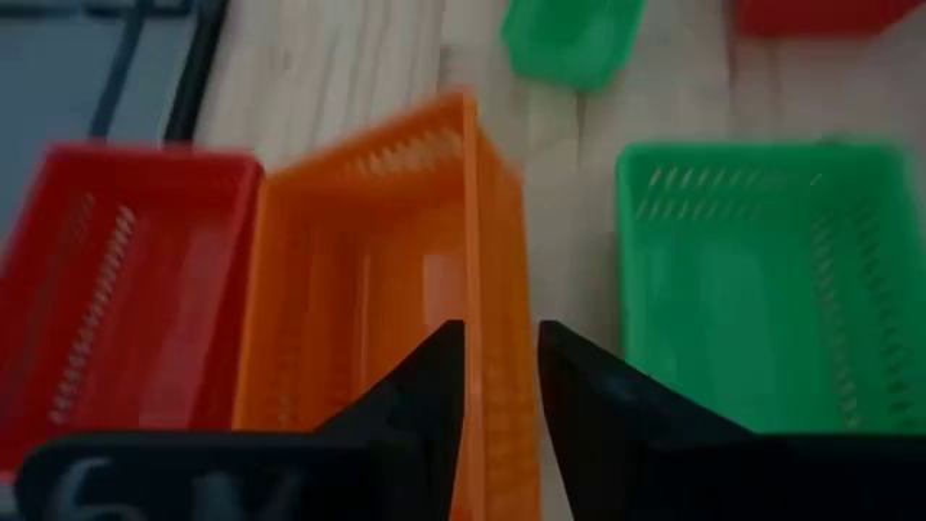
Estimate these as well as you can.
(1) Turn this picture through a half turn: is the green basket at pixel (773, 259) then on the right or left of it?
Solution: left
(2) Assuming grippers parked at each side edge of the image and the closer one picks things up, will the right gripper pick up the green basket at pixel (773, 259)?
Solution: yes
(3) Someone sees this photo reflected in a mirror. Which half, left or right, should they look at to find the red basket at pixel (123, 281)?
Solution: right
